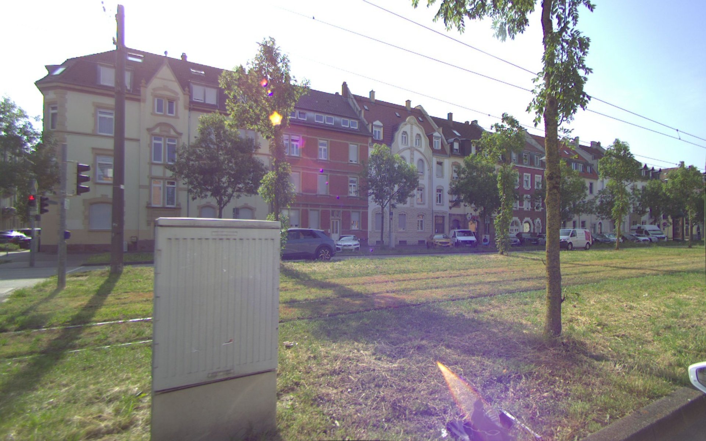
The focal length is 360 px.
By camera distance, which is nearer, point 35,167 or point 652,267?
point 652,267

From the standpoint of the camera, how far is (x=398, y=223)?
4271cm

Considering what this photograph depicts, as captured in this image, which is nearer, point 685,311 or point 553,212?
point 553,212

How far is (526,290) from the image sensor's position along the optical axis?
847 cm

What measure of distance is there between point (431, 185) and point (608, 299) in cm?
3878

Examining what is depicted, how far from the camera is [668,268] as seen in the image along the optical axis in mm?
13856

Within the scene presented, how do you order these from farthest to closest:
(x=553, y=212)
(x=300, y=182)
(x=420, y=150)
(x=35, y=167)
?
1. (x=420, y=150)
2. (x=300, y=182)
3. (x=35, y=167)
4. (x=553, y=212)

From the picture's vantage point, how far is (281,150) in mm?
13692

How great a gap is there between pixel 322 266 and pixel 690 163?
39196 millimetres

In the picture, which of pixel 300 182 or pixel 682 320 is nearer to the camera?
pixel 682 320

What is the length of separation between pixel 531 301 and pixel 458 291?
1739 millimetres

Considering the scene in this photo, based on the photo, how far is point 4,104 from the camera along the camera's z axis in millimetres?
18856

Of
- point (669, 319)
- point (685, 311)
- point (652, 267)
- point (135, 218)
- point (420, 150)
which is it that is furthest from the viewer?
point (420, 150)

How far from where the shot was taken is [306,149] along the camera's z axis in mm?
36873

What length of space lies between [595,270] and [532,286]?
5476mm

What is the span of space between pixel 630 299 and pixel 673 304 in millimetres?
787

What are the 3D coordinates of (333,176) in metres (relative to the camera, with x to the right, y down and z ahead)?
(-2.34, -4.79, 38.32)

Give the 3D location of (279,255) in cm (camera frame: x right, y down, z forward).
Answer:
(-54, 22, 254)

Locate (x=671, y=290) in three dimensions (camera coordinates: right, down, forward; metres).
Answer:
(7.28, 1.50, 8.35)

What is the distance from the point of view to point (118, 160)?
11.6m

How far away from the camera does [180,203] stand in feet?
101

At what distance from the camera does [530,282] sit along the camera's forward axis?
1022 cm

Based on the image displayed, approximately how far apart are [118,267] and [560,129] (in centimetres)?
1262
